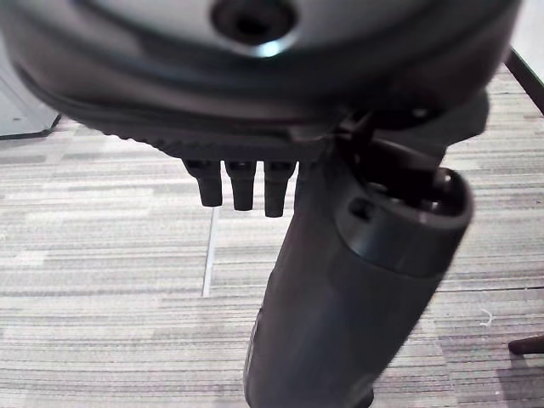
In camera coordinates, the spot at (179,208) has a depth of 67.1 centimeters.
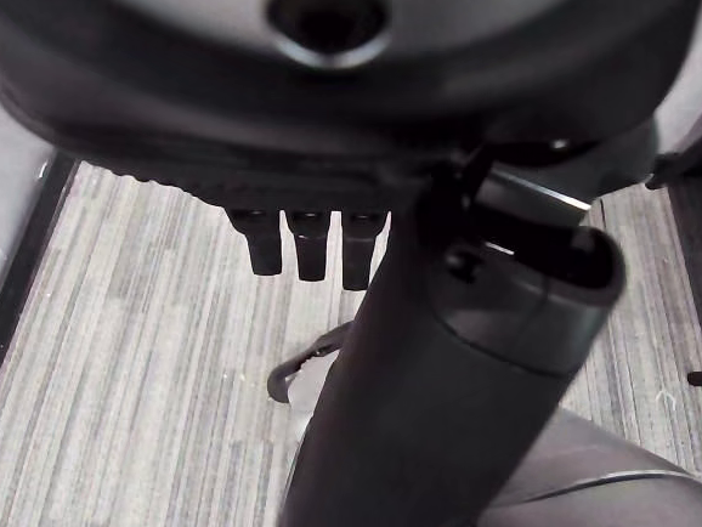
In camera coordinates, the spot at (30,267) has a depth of 65.9 centimeters.
